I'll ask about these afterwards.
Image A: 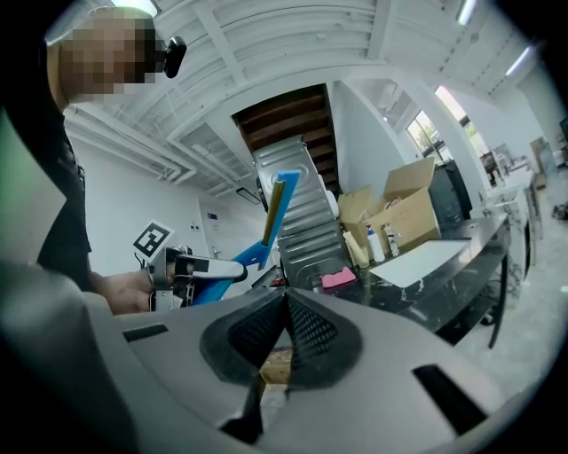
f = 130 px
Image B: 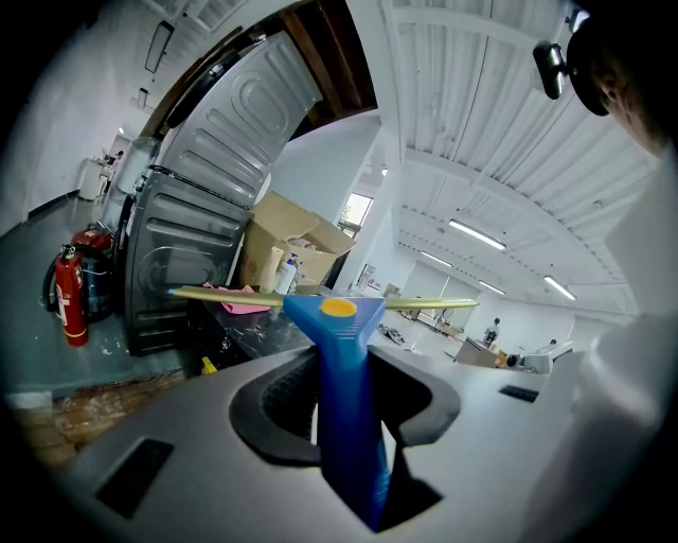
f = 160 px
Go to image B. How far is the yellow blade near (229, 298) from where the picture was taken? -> 13.7cm.
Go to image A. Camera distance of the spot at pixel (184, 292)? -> 16.9cm.
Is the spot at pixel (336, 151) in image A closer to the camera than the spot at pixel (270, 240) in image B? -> Nope.
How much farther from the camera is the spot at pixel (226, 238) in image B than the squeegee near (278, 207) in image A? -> 55.7cm.
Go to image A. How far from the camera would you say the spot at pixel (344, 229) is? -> 103.8cm.
